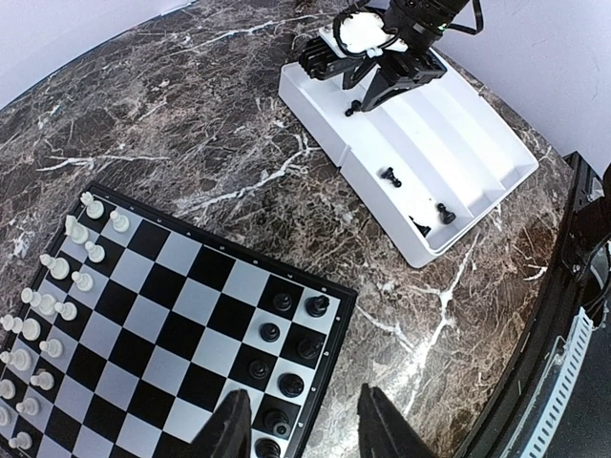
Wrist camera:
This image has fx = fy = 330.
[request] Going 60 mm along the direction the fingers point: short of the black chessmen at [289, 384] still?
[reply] Yes.
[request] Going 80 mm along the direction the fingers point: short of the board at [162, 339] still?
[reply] Yes.
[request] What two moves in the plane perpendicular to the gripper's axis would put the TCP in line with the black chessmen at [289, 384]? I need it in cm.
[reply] Left 0.9 cm; down 11.8 cm.
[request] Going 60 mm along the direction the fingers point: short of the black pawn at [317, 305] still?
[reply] Yes.
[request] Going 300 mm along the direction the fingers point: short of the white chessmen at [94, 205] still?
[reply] No.
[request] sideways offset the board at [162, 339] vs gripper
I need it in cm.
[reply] Left 11.2 cm.
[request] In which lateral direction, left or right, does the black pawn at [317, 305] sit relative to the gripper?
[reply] Right.
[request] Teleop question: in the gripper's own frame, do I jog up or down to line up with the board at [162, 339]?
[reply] Down.
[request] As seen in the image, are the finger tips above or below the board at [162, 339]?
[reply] Below.
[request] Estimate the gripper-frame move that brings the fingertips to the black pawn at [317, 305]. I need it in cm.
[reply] Right 1.3 cm; down 7.8 cm; forward 15.5 cm.
